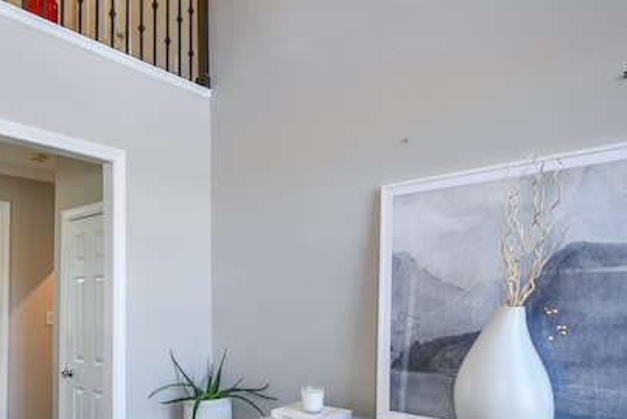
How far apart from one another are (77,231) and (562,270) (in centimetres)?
292

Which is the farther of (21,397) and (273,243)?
(21,397)

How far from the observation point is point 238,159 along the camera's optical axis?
10.3 feet

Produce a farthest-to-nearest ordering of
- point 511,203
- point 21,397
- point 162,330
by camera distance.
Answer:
point 21,397 → point 162,330 → point 511,203

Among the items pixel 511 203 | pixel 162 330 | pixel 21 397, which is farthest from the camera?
pixel 21 397

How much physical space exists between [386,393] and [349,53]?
72.3 inches

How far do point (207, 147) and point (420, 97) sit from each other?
151 centimetres

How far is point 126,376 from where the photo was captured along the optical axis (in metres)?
2.51

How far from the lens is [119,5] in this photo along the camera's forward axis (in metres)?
4.30

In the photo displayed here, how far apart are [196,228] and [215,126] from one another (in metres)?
0.75

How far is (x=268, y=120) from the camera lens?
303 cm

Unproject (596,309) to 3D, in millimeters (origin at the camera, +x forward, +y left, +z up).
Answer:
(1882, -1057, -384)

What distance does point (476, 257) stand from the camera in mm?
2166

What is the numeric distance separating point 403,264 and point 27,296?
3520 millimetres

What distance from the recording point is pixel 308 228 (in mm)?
2752

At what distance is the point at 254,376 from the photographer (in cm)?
284

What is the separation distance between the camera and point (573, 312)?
1913mm

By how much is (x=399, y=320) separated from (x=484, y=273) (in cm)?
45

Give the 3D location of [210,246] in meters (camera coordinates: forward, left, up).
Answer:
(3.15, 0.72, -0.26)

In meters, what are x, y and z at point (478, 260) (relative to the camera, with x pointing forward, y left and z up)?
(2.16, -0.72, -0.23)

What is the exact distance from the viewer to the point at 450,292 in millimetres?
2198

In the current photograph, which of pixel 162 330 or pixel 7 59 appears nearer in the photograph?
pixel 7 59

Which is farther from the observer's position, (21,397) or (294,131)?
(21,397)
